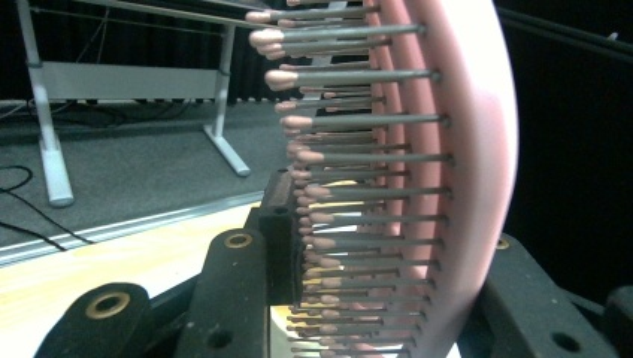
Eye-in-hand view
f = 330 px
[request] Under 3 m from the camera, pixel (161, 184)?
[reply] yes
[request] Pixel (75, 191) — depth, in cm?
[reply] 125.5 cm
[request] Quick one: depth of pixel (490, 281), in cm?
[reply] 6.4 cm
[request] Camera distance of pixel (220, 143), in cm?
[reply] 176.2 cm
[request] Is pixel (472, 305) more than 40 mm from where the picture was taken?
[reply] yes
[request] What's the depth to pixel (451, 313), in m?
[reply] 0.069 m
